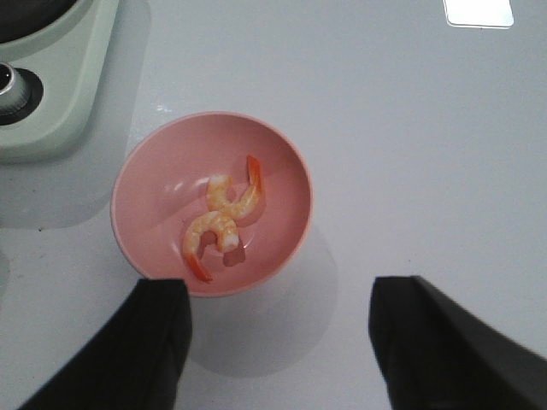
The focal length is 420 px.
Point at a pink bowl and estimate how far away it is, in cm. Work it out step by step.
Position in the image: (158, 196)
Edge pixels: (122, 167), (304, 238)
Span in pixels = √((304 − 122)² + (238 − 167)²) = 195 px
True span ≈ 13.3 cm
Distance from the camera = focal length × true span / span in pixels = 420 × 13.3 / 195 = 28.6 cm
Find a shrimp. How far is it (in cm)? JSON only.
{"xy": [215, 221], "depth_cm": 31.9}
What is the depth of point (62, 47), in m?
0.332
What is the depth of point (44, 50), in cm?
33.1
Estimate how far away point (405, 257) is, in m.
0.328
